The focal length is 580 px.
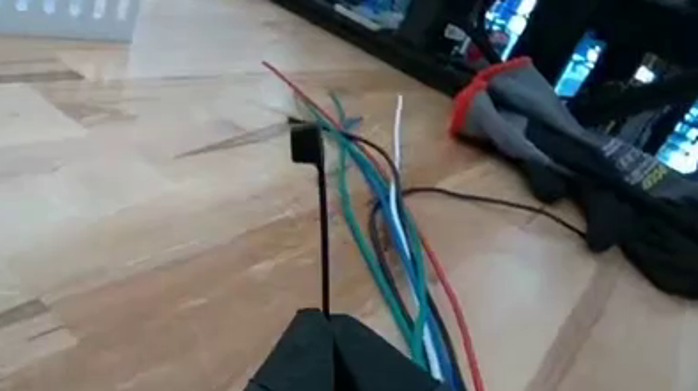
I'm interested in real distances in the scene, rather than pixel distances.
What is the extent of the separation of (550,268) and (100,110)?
21.9 centimetres

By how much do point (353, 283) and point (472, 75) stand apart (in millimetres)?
365

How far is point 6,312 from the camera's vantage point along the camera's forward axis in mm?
127

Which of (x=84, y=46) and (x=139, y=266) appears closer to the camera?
(x=139, y=266)

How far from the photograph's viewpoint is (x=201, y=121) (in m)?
0.27

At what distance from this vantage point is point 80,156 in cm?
20.0

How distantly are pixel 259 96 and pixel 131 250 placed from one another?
18.0 cm

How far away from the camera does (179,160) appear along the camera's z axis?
227mm

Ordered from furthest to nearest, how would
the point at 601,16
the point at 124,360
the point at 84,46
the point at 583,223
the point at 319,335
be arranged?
the point at 601,16
the point at 583,223
the point at 84,46
the point at 124,360
the point at 319,335

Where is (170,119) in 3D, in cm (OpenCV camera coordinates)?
(-8.2, -3.5, 25.8)

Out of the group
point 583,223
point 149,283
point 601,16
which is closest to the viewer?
point 149,283

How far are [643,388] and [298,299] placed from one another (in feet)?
0.45

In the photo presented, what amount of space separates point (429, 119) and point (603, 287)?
0.18m

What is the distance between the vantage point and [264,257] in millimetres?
194

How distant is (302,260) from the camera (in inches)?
7.92

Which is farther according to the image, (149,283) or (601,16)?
(601,16)

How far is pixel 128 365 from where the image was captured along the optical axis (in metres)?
0.13

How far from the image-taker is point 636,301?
0.955ft

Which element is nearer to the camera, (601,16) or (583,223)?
(583,223)

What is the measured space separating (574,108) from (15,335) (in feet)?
1.47

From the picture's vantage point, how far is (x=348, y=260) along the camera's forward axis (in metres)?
0.21

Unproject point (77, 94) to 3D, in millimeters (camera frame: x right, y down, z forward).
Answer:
(-118, -44, 240)

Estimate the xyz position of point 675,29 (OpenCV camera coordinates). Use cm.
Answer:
(38.8, -19.8, 75.1)
